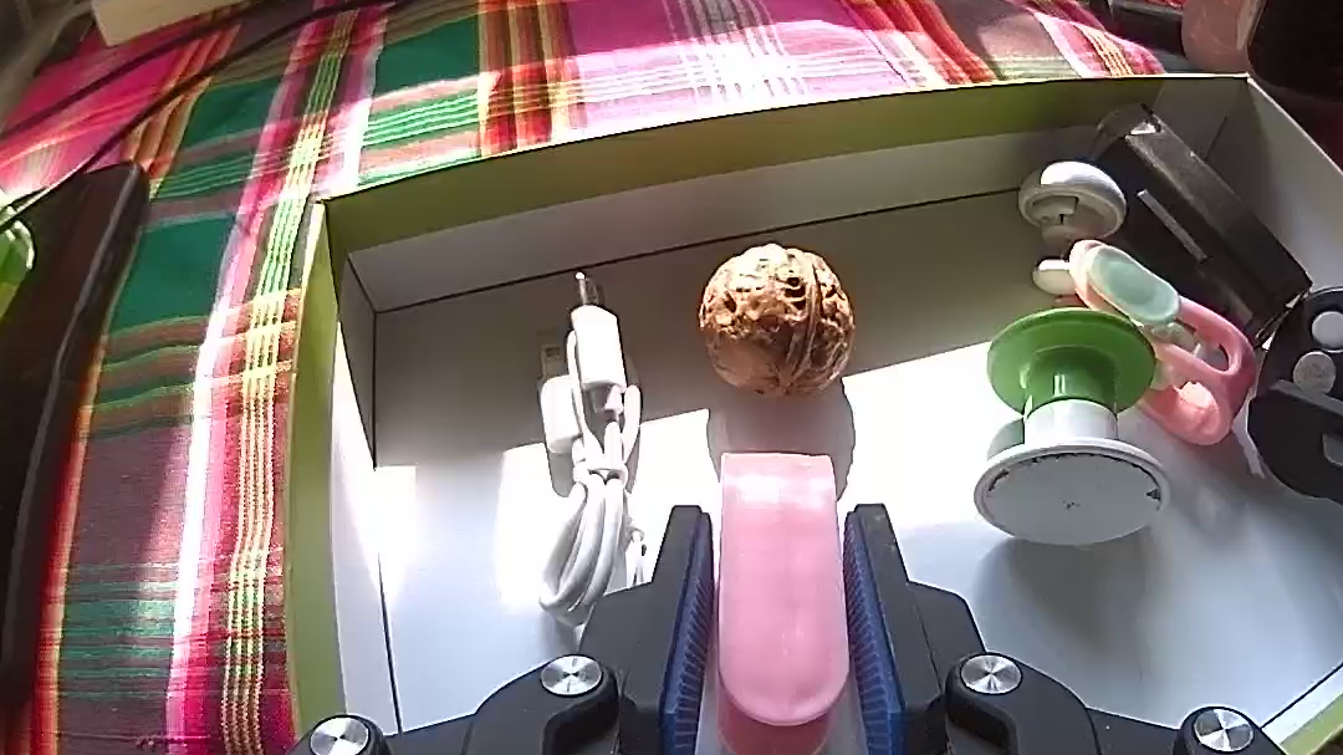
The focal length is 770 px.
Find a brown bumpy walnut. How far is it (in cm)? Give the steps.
Pixel: (772, 304)
Edge pixels: (699, 320), (853, 320)
Size in pixels = 853 - 699 = 154 px
True size ≈ 2.8 cm
Distance = focal length · true size / size in pixels = 770 · 2.8 / 154 = 14.0 cm
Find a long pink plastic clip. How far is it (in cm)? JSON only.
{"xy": [779, 647], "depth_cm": 9.7}
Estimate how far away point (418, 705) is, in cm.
10.7
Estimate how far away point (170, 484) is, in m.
0.127
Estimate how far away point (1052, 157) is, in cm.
18.7
